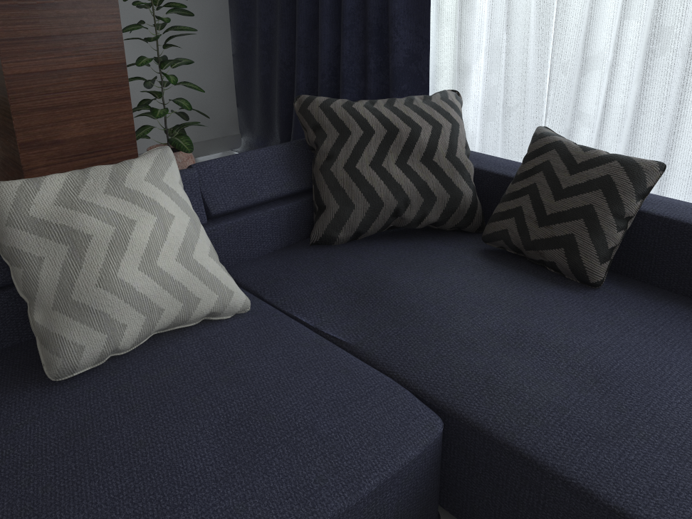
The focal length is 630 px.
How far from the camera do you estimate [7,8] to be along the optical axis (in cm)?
213

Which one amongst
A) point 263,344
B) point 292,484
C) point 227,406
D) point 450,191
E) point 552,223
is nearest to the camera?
point 292,484

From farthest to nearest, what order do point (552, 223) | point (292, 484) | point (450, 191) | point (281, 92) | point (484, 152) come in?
point (281, 92), point (484, 152), point (450, 191), point (552, 223), point (292, 484)

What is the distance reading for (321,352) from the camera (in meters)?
1.47

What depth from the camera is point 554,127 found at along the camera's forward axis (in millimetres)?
2560

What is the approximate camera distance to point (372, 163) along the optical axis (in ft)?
6.37

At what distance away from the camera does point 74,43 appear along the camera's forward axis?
2.31 m

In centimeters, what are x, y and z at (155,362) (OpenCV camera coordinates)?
(-42, 22, 140)

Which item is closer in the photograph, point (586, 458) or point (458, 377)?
point (586, 458)

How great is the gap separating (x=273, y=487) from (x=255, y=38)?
3.20 meters

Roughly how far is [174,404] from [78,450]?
0.61 feet

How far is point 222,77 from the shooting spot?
396 cm

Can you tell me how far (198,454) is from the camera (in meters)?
1.16

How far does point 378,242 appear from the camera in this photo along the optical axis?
6.54ft

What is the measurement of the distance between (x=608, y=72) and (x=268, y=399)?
1814 millimetres

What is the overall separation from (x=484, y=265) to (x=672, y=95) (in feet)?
3.39

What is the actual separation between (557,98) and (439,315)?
1.39 metres

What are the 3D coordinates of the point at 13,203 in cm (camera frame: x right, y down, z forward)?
(-72, -12, 137)

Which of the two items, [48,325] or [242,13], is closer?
[48,325]

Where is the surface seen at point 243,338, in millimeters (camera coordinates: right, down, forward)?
(-242, 184, 1500)

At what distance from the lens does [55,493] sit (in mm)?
1091

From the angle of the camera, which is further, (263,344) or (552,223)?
(552,223)

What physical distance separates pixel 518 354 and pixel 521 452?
275 millimetres
